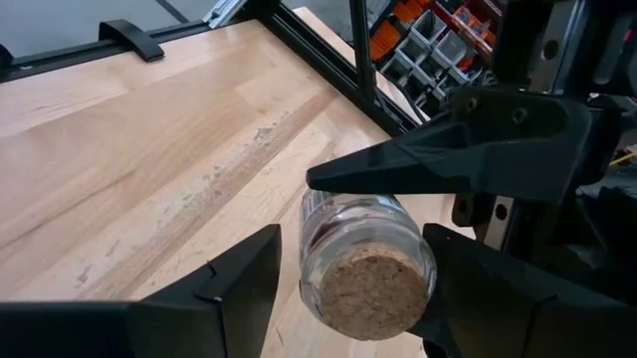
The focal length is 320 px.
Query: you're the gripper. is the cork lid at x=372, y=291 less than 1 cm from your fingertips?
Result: no
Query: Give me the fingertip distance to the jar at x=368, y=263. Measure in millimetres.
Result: 30 mm
